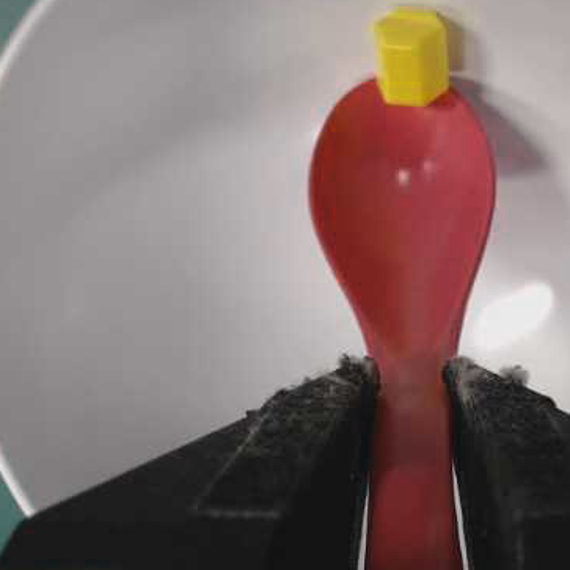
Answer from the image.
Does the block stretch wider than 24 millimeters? no
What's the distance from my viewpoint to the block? 187 millimeters
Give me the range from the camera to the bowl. 223 millimeters
